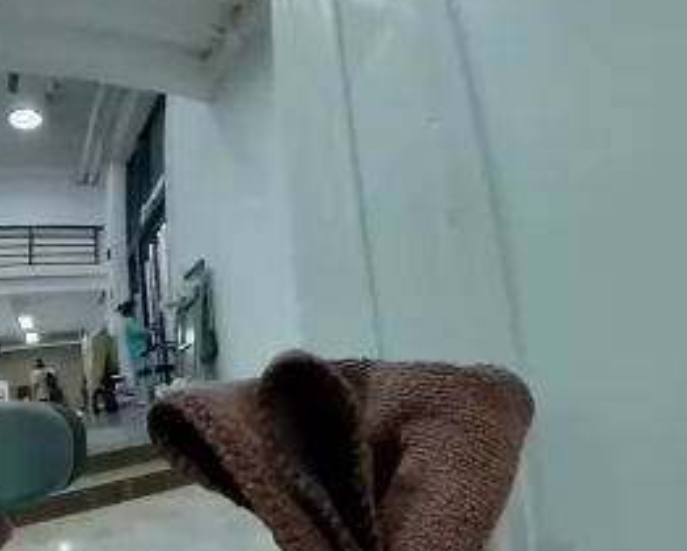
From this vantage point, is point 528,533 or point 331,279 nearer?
point 528,533

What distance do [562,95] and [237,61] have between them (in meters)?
3.286

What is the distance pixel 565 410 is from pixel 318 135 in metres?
0.147

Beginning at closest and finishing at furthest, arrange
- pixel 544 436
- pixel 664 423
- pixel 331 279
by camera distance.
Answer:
pixel 664 423 → pixel 544 436 → pixel 331 279

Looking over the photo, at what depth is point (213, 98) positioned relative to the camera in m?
3.171

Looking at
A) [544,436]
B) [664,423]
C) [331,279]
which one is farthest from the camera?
[331,279]

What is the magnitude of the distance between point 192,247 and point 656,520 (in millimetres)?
3468

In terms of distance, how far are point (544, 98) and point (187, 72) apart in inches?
139.69

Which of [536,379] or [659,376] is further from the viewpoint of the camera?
[536,379]

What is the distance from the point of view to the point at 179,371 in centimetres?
328.6

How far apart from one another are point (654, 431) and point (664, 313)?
0.097 feet

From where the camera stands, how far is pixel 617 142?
0.091m

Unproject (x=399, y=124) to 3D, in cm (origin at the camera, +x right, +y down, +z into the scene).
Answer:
(1.9, -5.5, 14.4)

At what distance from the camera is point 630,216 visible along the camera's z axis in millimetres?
87

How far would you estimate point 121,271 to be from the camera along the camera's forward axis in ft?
21.229

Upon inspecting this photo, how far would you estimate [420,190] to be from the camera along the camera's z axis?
0.135 meters

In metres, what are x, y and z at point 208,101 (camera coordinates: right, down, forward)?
(-1.090, -1.434, 3.230)

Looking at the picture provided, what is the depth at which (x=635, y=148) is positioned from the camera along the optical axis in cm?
8.8

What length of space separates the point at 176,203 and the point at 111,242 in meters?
3.781

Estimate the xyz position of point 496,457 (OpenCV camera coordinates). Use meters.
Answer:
(0.034, 0.039, 0.076)

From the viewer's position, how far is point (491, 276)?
4.45 inches

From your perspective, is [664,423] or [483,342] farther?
[483,342]

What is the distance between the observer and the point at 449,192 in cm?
12.7
